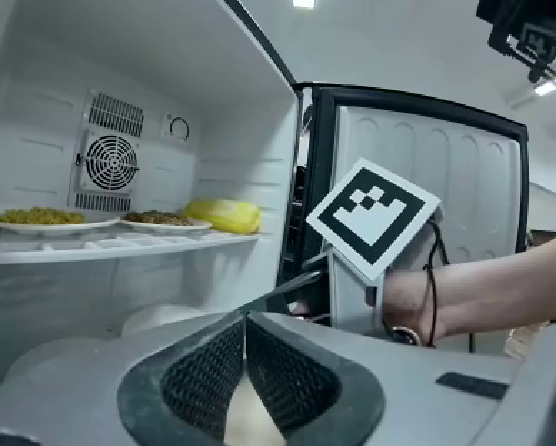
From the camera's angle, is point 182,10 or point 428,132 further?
point 428,132

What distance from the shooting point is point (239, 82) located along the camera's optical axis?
10.75 inches

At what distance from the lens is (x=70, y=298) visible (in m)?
0.21

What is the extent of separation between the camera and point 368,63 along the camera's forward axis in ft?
7.54

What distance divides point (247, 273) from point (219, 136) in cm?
25.6

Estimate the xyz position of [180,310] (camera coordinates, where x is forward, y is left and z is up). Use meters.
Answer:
(0.344, 0.165, -0.159)

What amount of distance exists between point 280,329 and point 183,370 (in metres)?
0.04

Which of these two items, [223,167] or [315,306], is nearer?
[315,306]

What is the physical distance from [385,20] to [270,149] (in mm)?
3247

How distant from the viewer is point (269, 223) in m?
0.34

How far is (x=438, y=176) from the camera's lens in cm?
30.2

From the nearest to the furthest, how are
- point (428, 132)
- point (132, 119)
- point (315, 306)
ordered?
point (315, 306) < point (132, 119) < point (428, 132)

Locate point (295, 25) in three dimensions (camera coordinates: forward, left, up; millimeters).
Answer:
(2229, -336, 2609)

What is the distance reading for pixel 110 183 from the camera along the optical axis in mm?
248

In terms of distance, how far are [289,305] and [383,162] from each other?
260 millimetres

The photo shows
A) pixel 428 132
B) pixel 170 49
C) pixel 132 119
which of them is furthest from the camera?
pixel 428 132

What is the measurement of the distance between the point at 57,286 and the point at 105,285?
7.3 cm

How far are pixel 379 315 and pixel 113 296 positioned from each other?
36.2 cm

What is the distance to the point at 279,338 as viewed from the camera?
85mm

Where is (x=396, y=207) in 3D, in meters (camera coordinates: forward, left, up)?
(0.128, -0.073, 0.008)

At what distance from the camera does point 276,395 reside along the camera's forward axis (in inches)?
3.37

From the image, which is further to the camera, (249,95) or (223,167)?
(223,167)

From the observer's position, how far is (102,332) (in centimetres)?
23.7
